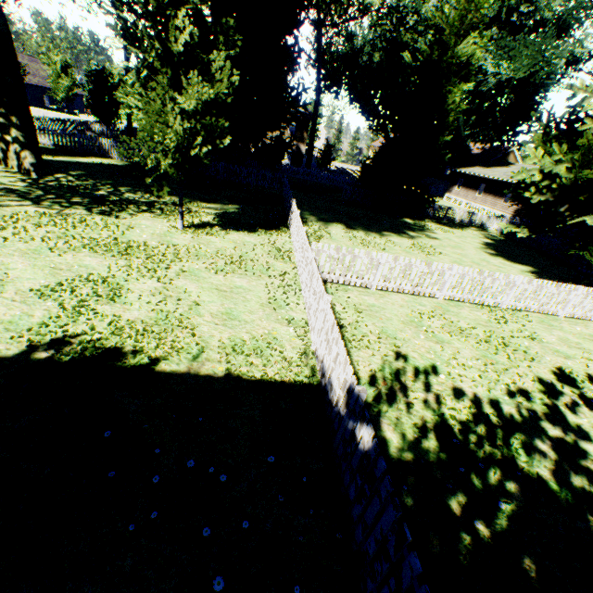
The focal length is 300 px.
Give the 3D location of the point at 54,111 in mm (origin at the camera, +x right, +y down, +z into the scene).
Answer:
(-36390, -27762, 44531)

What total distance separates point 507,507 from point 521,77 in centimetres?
4046

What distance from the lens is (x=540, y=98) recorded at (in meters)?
31.3

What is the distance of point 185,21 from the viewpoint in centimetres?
787

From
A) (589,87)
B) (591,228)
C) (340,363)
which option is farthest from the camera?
(591,228)

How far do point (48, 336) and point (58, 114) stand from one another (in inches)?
2027

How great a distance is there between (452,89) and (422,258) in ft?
50.6

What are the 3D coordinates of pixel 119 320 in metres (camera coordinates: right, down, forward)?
(-3.62, 0.48, 6.05)

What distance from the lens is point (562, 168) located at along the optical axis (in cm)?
1284

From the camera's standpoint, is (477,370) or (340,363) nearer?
(340,363)

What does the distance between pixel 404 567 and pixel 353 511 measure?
1.10 metres

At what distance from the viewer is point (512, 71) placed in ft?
101

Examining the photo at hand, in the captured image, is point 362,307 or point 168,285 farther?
point 362,307

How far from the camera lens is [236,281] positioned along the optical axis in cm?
863

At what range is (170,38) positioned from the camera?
8383mm

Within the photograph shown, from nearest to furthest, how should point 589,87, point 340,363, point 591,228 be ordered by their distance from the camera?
point 340,363
point 589,87
point 591,228

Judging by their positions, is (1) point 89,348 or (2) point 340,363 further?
(1) point 89,348

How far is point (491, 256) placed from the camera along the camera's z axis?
59.5 ft

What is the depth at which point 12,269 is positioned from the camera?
6.96m

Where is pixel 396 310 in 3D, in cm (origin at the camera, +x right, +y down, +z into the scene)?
(301, 43, 895)

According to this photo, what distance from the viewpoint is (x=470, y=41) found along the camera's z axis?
65.9ft

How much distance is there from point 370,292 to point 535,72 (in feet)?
121

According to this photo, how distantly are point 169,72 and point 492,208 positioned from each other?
3943 centimetres
